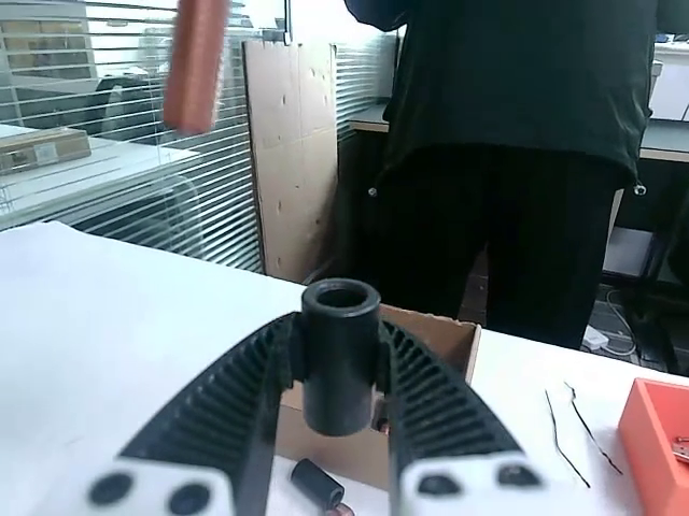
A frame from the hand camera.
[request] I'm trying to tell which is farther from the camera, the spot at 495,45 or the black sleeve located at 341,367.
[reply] The spot at 495,45
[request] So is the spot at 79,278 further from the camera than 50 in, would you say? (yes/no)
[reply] No
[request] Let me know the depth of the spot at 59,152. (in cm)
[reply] Approx. 80.0 cm
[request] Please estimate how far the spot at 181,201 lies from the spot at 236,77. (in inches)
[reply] Approx. 12.2 in
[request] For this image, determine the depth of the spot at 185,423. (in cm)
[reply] Approx. 9.3 cm
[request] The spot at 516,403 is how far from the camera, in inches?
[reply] Approx. 16.0 in
